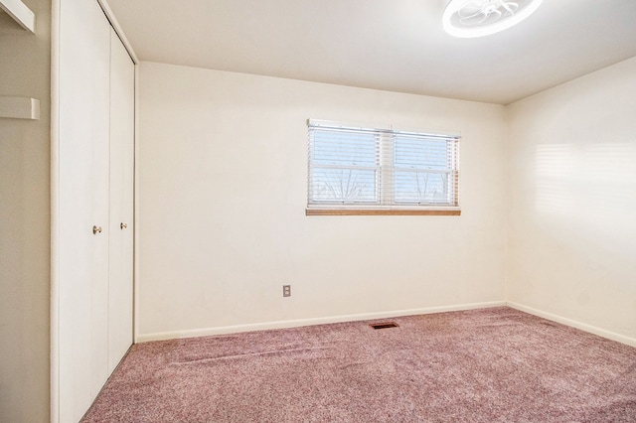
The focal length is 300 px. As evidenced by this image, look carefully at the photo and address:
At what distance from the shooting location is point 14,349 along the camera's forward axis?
1300 mm

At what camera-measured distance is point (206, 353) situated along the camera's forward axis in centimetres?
232

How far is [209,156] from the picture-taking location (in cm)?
268

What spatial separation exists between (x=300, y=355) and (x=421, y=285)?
1656 millimetres

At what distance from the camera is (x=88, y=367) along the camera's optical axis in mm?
1652

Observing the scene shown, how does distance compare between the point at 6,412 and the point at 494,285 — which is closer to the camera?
the point at 6,412

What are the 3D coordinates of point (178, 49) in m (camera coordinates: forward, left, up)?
(2.36, 1.12, 1.30)

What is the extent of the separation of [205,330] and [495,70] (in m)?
3.53

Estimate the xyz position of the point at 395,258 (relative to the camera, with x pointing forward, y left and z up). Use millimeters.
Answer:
(3207, -836, -513)

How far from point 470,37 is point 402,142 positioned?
1.34 meters

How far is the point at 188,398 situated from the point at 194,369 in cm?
34

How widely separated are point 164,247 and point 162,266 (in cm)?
17

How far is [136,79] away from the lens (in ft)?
8.23

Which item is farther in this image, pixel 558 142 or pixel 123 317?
pixel 558 142

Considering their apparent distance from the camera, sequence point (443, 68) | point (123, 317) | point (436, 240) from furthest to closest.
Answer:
point (436, 240) → point (443, 68) → point (123, 317)

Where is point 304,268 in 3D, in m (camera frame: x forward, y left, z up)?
(2.94, 0.13, -0.57)

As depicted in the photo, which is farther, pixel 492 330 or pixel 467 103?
pixel 467 103

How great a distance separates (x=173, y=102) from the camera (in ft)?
8.54

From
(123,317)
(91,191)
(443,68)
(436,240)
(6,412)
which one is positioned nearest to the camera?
(6,412)

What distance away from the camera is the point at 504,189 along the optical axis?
360cm

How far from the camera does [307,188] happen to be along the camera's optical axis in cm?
295

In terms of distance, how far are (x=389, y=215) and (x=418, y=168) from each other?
0.66 metres

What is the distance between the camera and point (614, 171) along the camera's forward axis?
8.61ft
